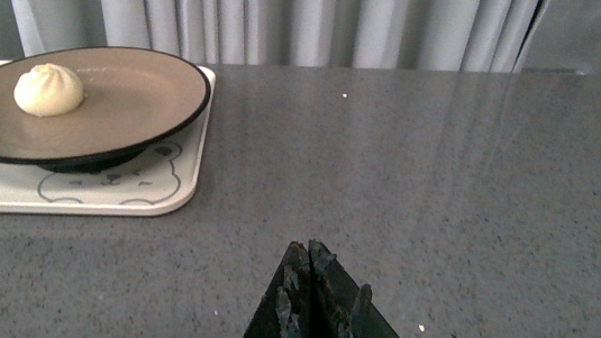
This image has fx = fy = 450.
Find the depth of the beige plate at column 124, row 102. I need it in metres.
Somewhere near 0.446m.
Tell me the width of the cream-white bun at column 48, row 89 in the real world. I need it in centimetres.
Just about 6.0cm.
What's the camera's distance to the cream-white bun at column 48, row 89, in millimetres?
Approximately 400mm.
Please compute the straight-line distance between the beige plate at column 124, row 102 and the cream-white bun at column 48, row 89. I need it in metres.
Looks like 0.072m.
